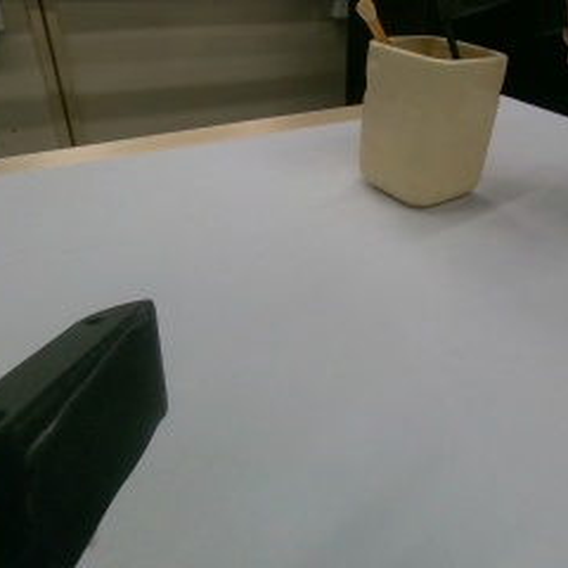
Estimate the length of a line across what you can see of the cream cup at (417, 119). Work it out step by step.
Real size ≈ 9.7 cm
Edge pixels: (363, 108), (488, 135)
Size in pixels = sqrt((488 - 363)^2 + (135 - 108)^2) = 128 px
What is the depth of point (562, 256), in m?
0.36
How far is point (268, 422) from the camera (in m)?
0.22
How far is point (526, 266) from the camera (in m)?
0.34
